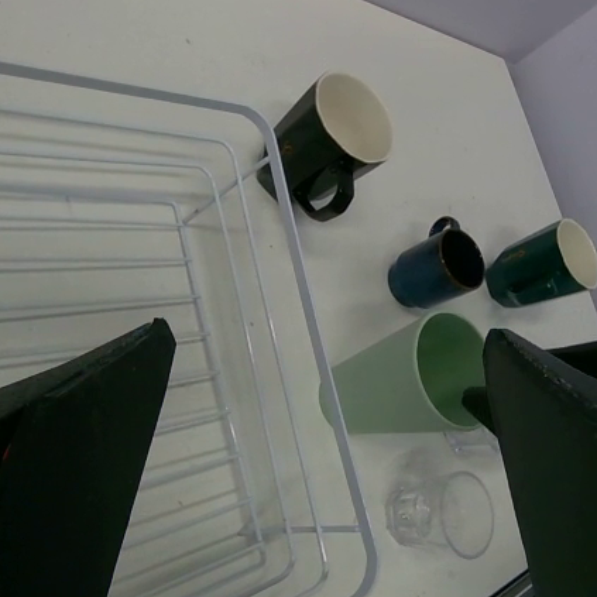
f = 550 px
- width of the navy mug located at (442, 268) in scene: 6.2 cm
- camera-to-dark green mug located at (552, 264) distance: 59.3 cm
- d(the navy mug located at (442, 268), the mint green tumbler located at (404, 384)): 15.9 cm
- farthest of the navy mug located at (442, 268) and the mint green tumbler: The navy mug
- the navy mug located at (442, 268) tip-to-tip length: 9.3 cm
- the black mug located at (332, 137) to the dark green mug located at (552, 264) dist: 30.6 cm
